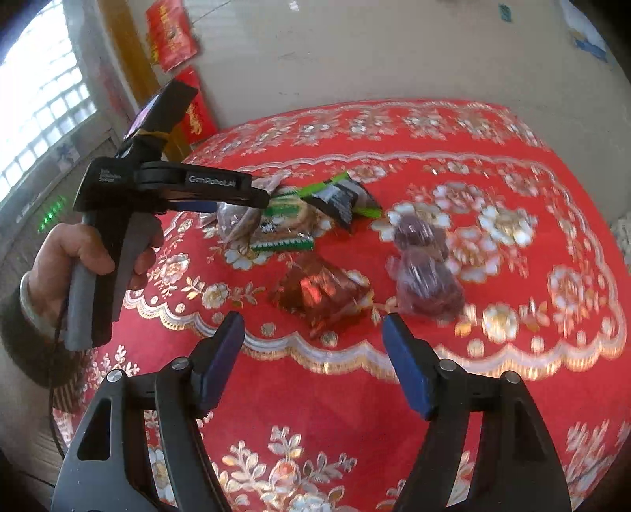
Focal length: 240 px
Q1. Please tell me the depth of the shiny red packet seen at (319, 291) as seen from the camera.
A) 14.8 centimetres B) 1.7 centimetres C) 7.2 centimetres D) 3.5 centimetres
A1. A

Q2. Determine whether the point at (465, 123) is located at a distance greater than 20 centimetres from the camera.
A) Yes B) No
A2. A

Q3. Not the pixel distance, the real one: how far is the point at (214, 413) from the point at (188, 190)?
A) 27.2 centimetres B) 15.6 centimetres
A3. B

Q4. Work out whether the point at (188, 190) or the point at (416, 401) is the more distant one.
A) the point at (188, 190) B) the point at (416, 401)
A4. A

Q5. From the camera, how far is the point at (214, 413)?
A) 24.5 centimetres B) 13.8 centimetres
A5. B

Q6. If you measured from the camera, would the point at (418, 232) or the point at (150, 339) be closer?
A) the point at (150, 339) B) the point at (418, 232)
A6. B

Q7. Compute the depth of the point at (273, 403) in camera coordinates.
A) 4.0 centimetres B) 7.4 centimetres C) 13.7 centimetres
A7. C

